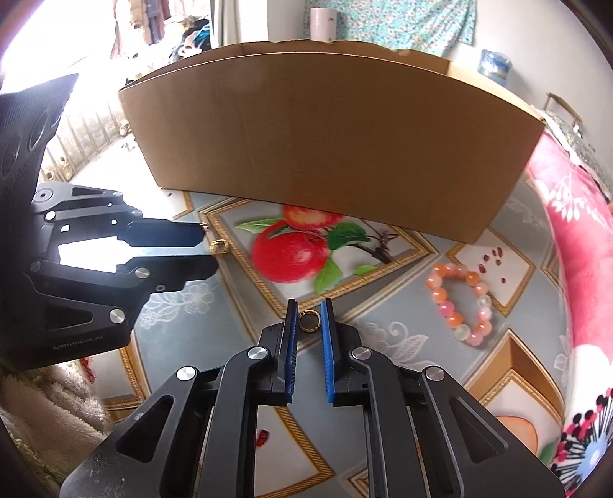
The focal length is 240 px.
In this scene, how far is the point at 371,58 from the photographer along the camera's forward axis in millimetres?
76

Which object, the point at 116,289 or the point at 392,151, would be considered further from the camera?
the point at 392,151

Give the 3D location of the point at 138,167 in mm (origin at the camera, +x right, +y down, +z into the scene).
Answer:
(-231, -111, 232)

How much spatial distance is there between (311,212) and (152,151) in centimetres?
15.2

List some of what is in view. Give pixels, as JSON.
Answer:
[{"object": "gold ring", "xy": [309, 320]}, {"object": "pink blanket", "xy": [574, 245]}]

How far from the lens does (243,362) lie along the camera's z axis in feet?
0.24

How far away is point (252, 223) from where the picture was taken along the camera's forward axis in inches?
6.69

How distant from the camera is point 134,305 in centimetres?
8.2

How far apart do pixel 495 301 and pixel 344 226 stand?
12.5cm

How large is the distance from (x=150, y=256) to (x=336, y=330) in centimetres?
9.9

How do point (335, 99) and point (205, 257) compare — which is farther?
point (205, 257)

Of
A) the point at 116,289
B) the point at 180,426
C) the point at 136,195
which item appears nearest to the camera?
the point at 180,426

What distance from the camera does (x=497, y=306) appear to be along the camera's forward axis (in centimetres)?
12.4

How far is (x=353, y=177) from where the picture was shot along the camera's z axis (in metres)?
0.14

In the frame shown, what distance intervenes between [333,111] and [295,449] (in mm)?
172

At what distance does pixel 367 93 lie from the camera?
0.09 meters

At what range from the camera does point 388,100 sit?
0.09 m

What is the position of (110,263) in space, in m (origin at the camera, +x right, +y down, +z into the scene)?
(-0.175, 0.010, 0.147)
